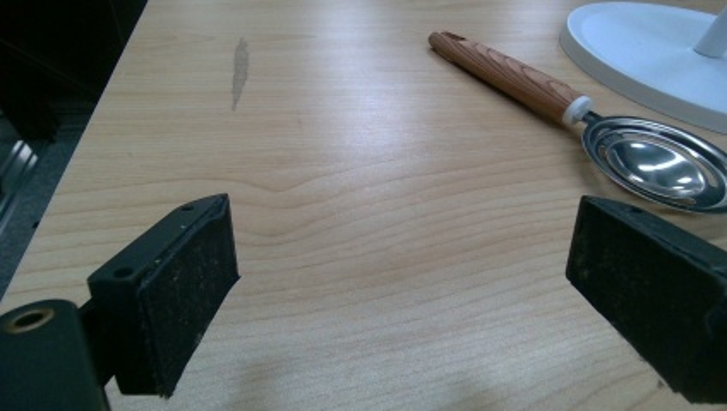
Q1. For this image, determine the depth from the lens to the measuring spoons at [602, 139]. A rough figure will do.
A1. The camera is separated from the measuring spoons at [602, 139] by 19 cm.

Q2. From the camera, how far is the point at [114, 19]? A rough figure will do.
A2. From the lens, the point at [114, 19] is about 96 cm away.

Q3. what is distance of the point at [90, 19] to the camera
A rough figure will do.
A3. The point at [90, 19] appears at a camera distance of 99 cm.

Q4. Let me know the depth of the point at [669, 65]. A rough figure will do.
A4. The point at [669, 65] lies at roughly 27 cm from the camera.

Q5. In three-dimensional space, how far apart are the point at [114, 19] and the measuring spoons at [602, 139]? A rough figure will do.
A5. The 3D distance between the point at [114, 19] and the measuring spoons at [602, 139] comes to 118 cm.

